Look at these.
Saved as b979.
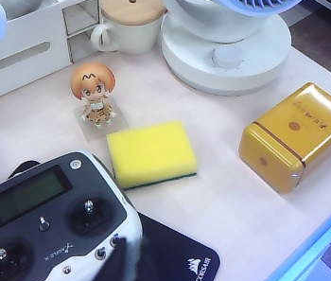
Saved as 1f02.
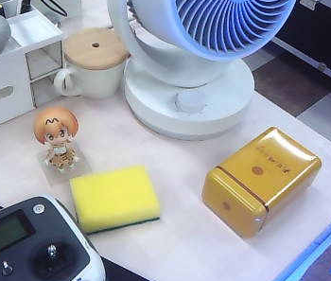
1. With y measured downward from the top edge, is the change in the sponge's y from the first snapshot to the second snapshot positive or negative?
Positive
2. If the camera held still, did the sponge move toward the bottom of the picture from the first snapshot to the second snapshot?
Yes
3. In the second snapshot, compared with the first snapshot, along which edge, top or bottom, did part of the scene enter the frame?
Top
